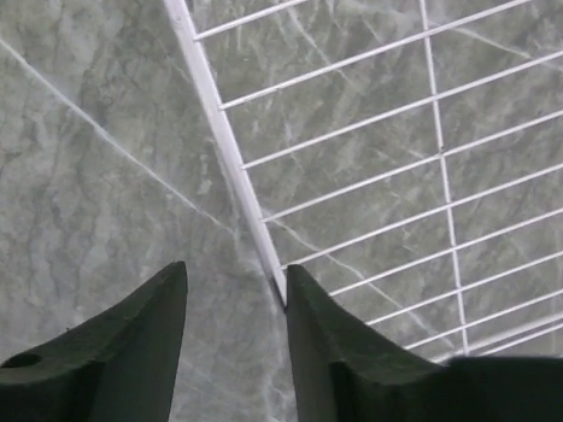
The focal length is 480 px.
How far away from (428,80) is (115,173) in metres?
0.163

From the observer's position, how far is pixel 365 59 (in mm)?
232

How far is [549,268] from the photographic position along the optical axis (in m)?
0.324

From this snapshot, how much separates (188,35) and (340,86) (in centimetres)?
7.7

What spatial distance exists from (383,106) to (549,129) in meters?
0.103

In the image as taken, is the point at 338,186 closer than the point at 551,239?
Yes

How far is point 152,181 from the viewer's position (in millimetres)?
232

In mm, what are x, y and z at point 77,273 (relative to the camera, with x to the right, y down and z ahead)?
(-108, 33, 244)

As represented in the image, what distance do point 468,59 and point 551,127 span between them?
0.071 metres

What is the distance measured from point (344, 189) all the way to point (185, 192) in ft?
0.281

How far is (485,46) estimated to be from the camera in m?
0.244

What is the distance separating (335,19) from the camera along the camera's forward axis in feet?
0.723

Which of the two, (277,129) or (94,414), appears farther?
(277,129)

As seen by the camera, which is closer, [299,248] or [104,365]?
[104,365]

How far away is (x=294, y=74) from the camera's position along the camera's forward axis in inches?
8.91

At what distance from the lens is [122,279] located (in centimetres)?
25.2

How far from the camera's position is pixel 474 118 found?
0.855 feet

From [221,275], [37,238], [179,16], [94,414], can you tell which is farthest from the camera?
[221,275]

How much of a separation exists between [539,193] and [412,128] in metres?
0.100

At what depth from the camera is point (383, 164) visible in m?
0.260

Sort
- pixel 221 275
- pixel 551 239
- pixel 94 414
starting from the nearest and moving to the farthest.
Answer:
pixel 94 414 < pixel 221 275 < pixel 551 239

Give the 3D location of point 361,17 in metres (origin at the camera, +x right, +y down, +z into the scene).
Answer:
(0.037, -0.090, 0.223)

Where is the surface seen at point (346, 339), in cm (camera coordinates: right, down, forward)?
(1.2, 2.4, 8.8)
